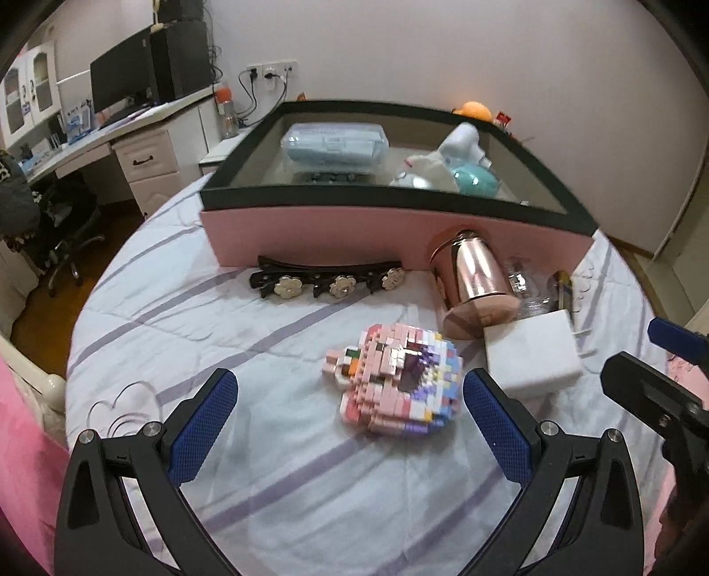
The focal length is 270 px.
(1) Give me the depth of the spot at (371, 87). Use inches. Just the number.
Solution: 39.8
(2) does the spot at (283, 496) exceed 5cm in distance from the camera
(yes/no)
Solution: yes
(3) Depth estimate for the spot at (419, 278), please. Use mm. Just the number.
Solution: 173
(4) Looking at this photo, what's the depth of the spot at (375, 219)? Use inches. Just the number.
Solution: 5.8
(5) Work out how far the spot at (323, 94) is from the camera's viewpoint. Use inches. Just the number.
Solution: 41.1
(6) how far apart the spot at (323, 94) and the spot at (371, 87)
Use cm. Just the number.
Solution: 22.7
